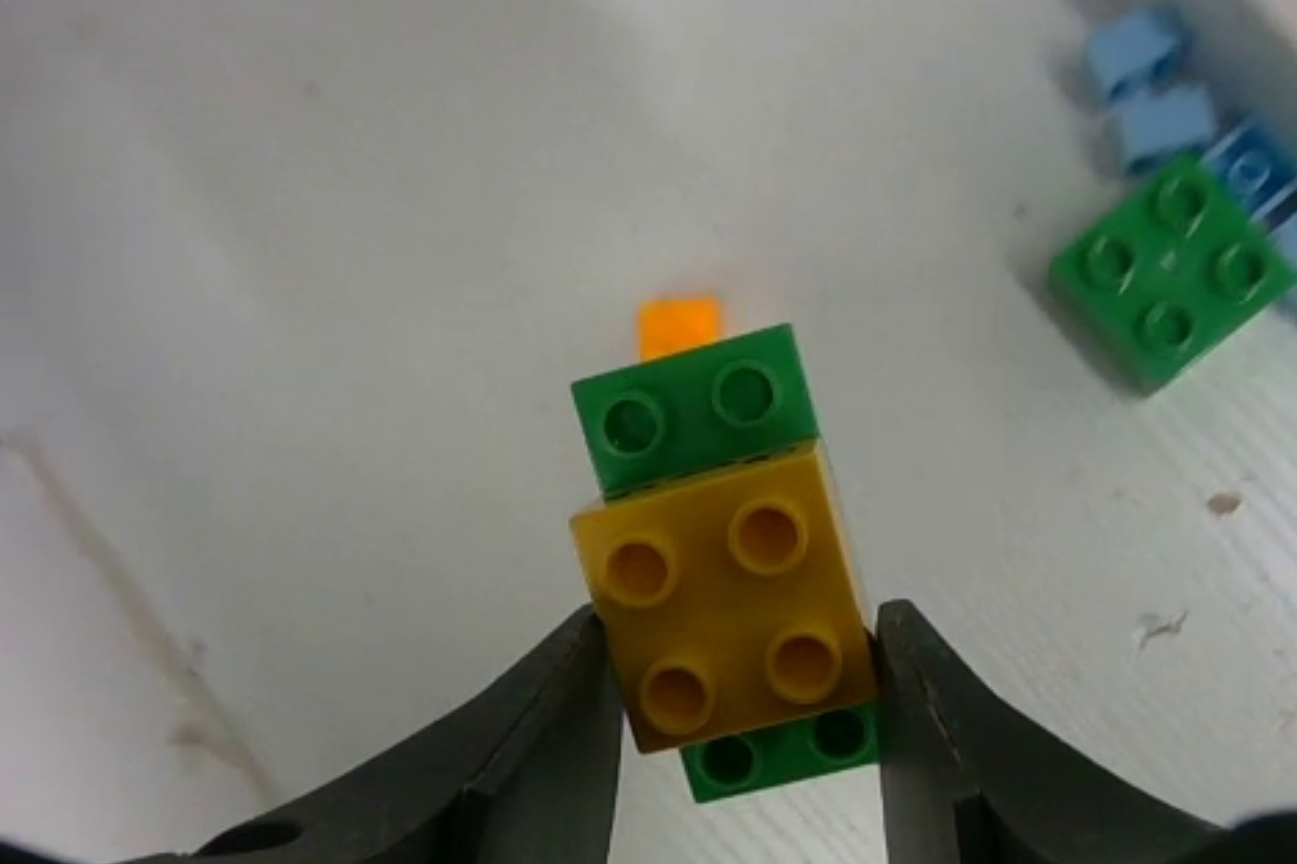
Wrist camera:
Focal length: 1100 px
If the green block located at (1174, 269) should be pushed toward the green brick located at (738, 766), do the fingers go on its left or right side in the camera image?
Right
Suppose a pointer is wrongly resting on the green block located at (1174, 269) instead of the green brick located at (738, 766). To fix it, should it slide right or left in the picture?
Left
